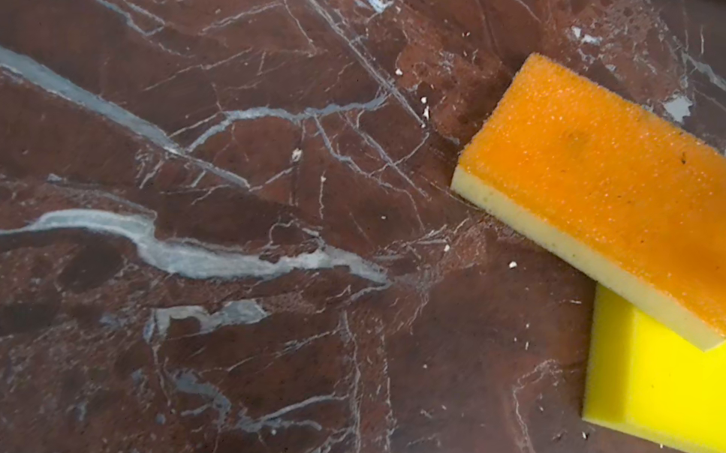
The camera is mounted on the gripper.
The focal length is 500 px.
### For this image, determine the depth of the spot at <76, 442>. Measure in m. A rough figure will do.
0.16 metres

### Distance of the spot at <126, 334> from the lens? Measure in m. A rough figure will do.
0.17 metres

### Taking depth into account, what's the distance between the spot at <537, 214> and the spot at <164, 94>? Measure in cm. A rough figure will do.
14 centimetres

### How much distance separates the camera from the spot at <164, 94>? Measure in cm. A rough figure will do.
19 centimetres

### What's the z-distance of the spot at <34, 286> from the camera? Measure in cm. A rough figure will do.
17 centimetres

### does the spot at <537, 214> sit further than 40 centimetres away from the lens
no

